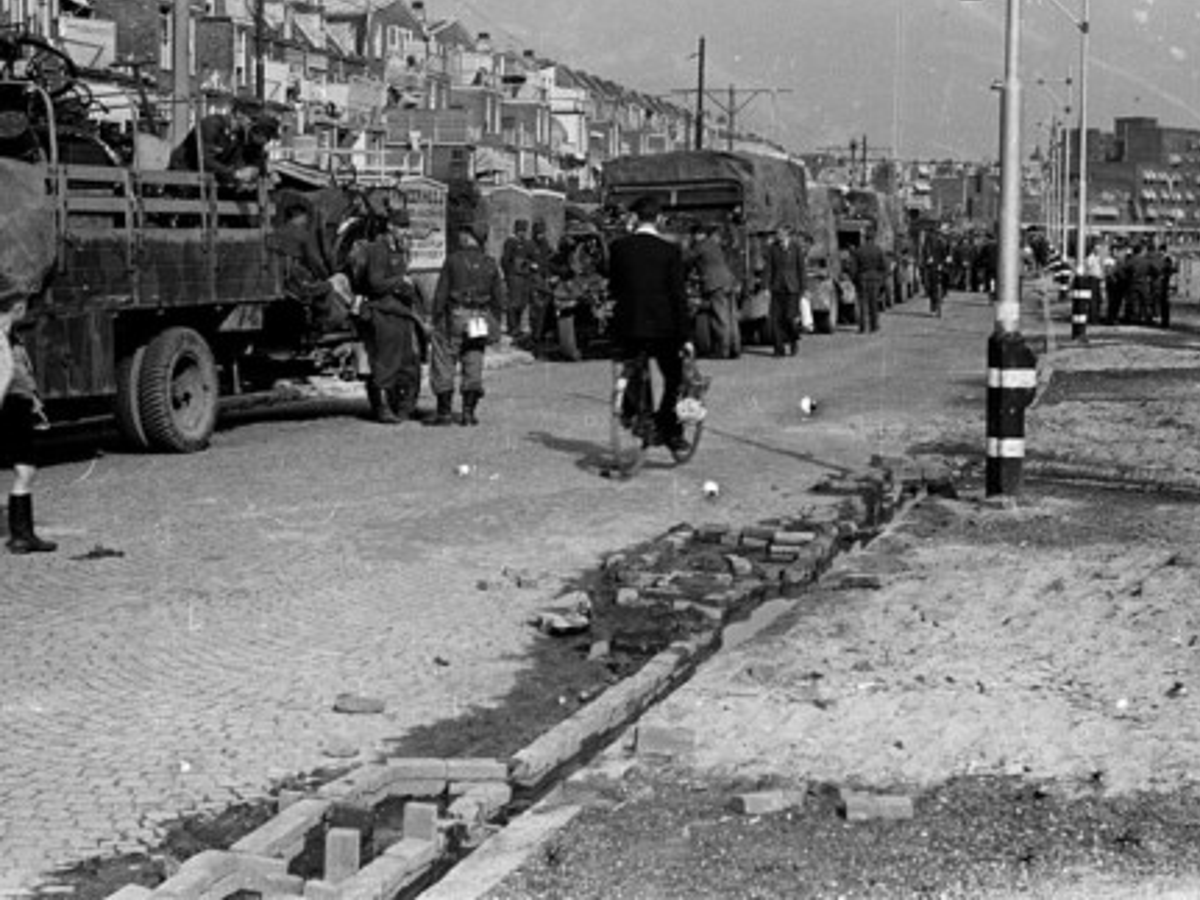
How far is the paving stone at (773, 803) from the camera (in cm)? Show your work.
Opposite edges: (732, 805), (805, 794)
True span ≈ 21.1 cm
Span in the image = sqrt((805 - 732)^2 + (805 - 794)^2) = 74 px
Focal length ≈ 1900 px
Depth = focal length * true span / span in the image = 1900 * 21.1 / 74 = 541.8 cm
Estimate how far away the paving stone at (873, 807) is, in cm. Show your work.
Opposite edges: (842, 805), (914, 805)
True span ≈ 20.4 cm
Span in the image = 914 - 842 = 72 px
Depth = focal length * true span / span in the image = 1900 * 20.4 / 72 = 538.3 cm
